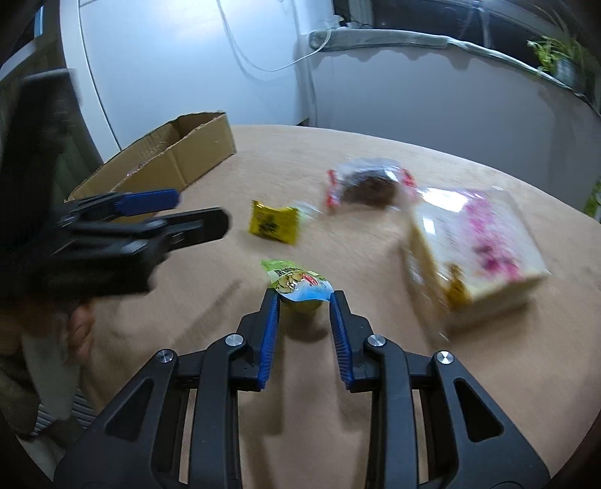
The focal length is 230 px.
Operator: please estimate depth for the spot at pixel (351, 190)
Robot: about 195 millimetres
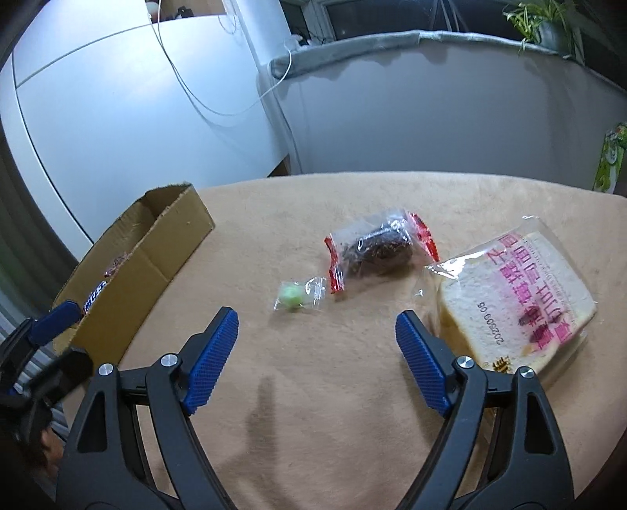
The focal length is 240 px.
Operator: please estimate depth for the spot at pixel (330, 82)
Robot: about 546 millimetres
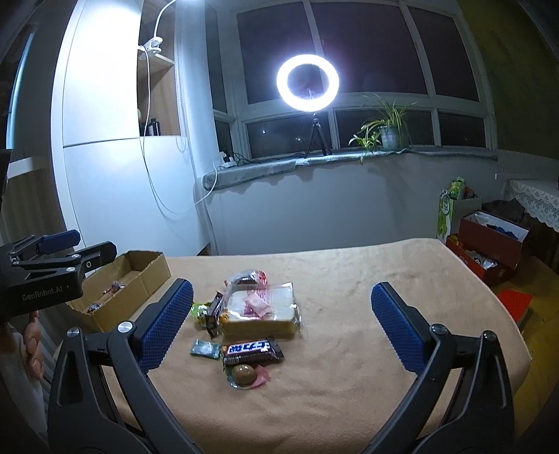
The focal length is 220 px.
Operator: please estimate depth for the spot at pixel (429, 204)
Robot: about 804 millimetres
